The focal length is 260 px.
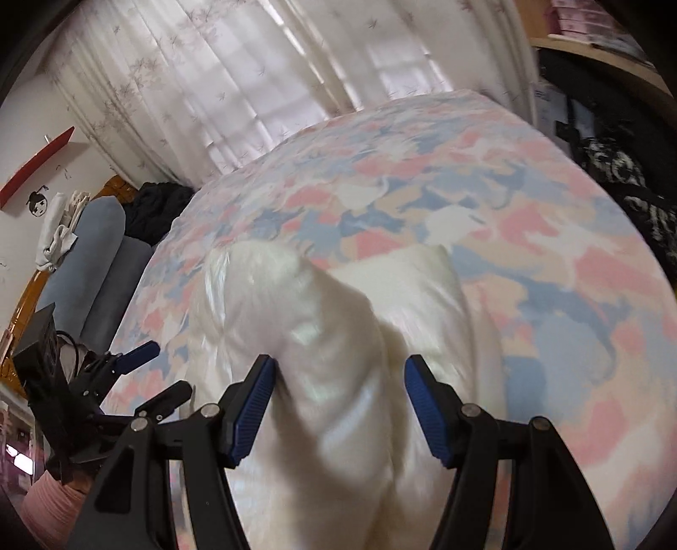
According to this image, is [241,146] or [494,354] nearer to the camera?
[494,354]

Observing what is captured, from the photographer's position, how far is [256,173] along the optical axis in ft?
2.994

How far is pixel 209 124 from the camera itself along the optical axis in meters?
1.030

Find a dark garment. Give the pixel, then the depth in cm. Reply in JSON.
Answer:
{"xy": [157, 207], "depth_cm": 111.0}

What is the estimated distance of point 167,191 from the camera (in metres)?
1.164

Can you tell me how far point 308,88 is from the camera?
35.21 inches

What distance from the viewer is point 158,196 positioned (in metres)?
1.122

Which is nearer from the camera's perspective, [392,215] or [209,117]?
[392,215]

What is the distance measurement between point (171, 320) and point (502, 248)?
718mm

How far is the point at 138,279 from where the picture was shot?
89.6 centimetres

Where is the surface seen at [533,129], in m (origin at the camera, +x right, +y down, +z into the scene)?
(0.458, -0.383, 0.386)

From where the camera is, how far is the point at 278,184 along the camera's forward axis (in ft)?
2.337

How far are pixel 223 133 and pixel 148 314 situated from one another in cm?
100.1

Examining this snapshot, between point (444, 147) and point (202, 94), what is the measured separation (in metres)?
1.191

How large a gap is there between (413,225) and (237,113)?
117.0 cm

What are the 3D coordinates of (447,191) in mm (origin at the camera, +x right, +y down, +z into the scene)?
(188, -176, 398)

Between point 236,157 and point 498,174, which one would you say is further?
point 236,157

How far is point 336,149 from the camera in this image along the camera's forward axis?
70.6 centimetres
